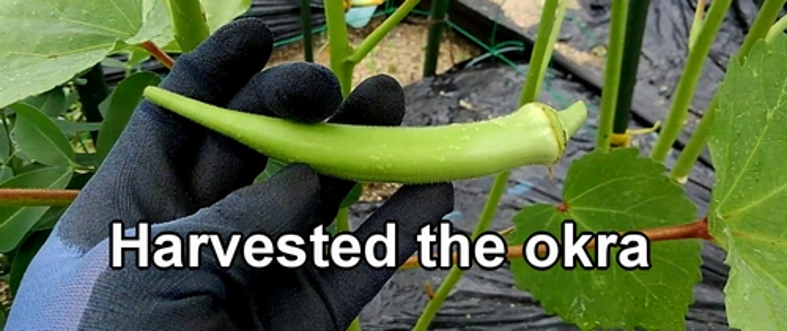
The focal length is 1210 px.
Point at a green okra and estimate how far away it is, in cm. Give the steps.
Pixel: (394, 141)
Edges: (145, 93), (564, 150)
Apparent size = √((564 - 145)² + (150 - 93)²) = 423 px
Real size ≈ 13.5 cm
Distance = focal length × real size / apparent size = 1210 × 13.5 / 423 = 38.6 cm
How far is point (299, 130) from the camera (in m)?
0.386
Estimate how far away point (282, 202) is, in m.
0.367
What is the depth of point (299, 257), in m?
0.386
